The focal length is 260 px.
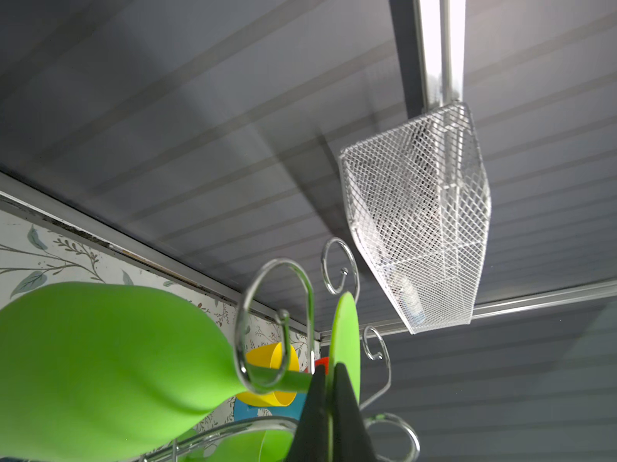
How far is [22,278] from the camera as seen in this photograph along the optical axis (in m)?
0.304

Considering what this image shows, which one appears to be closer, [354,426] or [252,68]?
[354,426]

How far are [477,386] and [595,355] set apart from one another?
0.303 m

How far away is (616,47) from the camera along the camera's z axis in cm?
21.1

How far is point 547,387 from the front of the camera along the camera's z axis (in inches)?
25.10

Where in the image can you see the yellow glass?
(269, 356)

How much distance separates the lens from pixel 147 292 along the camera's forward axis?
0.462ft

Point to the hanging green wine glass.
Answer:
(90, 372)

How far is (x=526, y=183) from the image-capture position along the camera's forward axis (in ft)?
1.139

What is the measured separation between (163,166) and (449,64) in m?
0.318

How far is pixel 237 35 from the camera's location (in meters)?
0.216

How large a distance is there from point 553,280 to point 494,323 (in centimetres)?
20.3

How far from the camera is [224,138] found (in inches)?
11.63

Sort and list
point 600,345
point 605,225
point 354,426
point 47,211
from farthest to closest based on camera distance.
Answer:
1. point 600,345
2. point 605,225
3. point 47,211
4. point 354,426

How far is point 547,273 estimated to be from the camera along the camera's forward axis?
1.961 feet

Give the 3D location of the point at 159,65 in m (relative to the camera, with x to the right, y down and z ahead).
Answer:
(-0.127, -0.134, 0.236)

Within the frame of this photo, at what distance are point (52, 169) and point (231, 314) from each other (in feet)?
1.175

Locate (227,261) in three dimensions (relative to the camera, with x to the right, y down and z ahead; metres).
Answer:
(-0.155, 0.057, 0.521)

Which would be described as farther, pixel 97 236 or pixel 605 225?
pixel 605 225

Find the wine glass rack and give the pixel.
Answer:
(278, 263)
